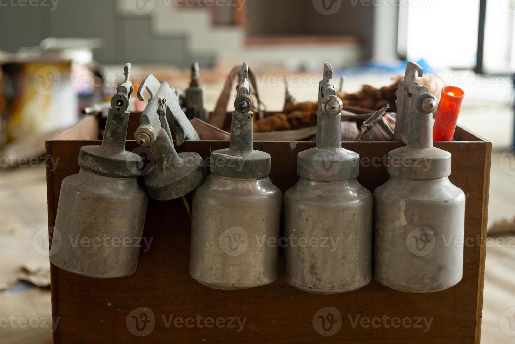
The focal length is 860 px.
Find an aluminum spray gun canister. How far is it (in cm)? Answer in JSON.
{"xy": [328, 210], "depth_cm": 101.3}
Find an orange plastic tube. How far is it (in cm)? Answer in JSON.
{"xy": [447, 113], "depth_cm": 112.8}
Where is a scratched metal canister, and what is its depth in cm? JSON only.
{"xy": [418, 203], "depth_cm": 100.9}
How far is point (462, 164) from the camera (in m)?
1.10
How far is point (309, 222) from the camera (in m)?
1.02
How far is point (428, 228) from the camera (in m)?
1.01
